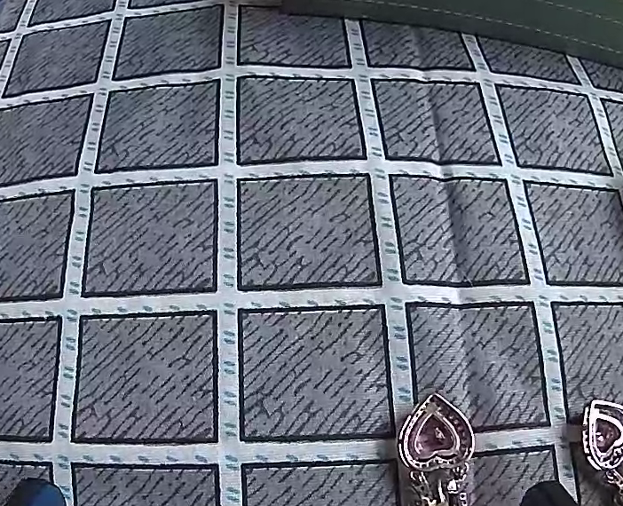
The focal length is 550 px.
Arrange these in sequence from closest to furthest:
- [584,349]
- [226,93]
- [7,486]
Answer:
[7,486]
[584,349]
[226,93]

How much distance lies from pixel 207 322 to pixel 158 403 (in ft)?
0.078

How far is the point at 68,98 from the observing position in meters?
0.167

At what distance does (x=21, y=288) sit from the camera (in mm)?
137

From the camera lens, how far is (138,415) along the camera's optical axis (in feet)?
0.410

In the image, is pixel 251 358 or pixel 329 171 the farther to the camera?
pixel 329 171

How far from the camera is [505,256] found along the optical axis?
0.146 meters

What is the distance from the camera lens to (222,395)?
12.8 cm

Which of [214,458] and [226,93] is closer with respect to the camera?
[214,458]

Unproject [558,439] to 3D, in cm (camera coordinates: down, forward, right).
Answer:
(4.7, 12.6, 6.5)

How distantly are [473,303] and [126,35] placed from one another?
148mm

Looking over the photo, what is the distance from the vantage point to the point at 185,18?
0.603 ft

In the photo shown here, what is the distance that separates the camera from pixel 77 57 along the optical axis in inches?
6.94

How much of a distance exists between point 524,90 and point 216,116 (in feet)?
0.340

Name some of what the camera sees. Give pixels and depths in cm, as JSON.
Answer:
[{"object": "worktop", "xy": [145, 252], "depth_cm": 14.4}]

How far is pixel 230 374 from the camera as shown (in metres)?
0.130

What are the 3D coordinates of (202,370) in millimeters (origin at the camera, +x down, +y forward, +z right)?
(29, 130, -27)

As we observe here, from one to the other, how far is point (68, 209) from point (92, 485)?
0.257ft
